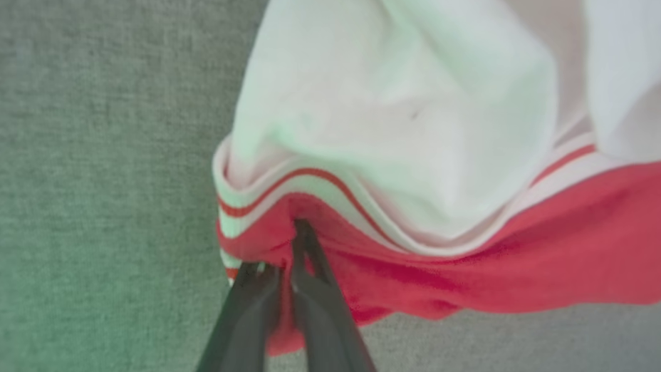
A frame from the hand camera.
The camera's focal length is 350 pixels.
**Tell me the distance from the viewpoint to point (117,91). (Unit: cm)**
Maybe 6.5cm.

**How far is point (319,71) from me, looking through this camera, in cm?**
7.3cm.

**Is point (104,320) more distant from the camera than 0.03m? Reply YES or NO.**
YES

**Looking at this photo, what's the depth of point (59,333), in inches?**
Close to 3.1in.

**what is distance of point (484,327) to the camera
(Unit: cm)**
It's about 13.6cm away.

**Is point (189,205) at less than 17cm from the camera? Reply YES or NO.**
YES

